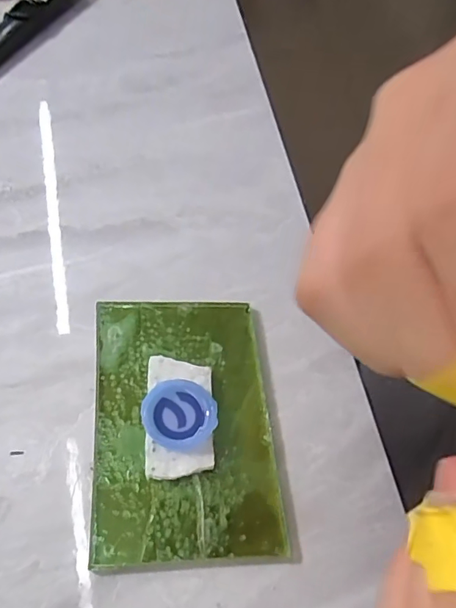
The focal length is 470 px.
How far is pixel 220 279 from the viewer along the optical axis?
0.21m

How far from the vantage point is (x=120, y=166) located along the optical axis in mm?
243

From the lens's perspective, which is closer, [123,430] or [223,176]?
[123,430]

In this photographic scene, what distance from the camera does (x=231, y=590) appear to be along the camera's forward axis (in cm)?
14.5

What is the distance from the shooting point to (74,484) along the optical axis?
157 mm

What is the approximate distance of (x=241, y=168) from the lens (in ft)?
0.82

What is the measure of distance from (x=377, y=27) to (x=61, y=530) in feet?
6.12

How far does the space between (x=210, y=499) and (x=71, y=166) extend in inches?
6.75

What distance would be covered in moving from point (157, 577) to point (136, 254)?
0.448ft

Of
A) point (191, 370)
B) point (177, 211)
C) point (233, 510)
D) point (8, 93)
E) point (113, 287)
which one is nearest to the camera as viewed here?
point (233, 510)

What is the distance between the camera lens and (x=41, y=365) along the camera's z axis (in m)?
0.18

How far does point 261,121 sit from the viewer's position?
0.27 m

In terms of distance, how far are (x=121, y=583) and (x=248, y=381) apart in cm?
8.8

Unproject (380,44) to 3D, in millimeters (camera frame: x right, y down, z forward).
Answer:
(425, -731, 1712)

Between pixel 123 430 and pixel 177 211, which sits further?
pixel 177 211

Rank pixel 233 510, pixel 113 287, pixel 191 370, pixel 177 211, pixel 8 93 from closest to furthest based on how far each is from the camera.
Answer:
pixel 233 510, pixel 191 370, pixel 113 287, pixel 177 211, pixel 8 93

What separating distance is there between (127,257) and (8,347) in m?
0.07

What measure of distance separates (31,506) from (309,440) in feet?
0.35

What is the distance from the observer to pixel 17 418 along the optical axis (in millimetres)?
167

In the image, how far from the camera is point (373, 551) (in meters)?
0.16

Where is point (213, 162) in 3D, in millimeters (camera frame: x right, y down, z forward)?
(-10, -64, 252)

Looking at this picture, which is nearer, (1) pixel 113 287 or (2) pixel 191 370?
(2) pixel 191 370

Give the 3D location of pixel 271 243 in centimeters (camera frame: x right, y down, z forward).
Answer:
(1.6, -2.3, 22.5)
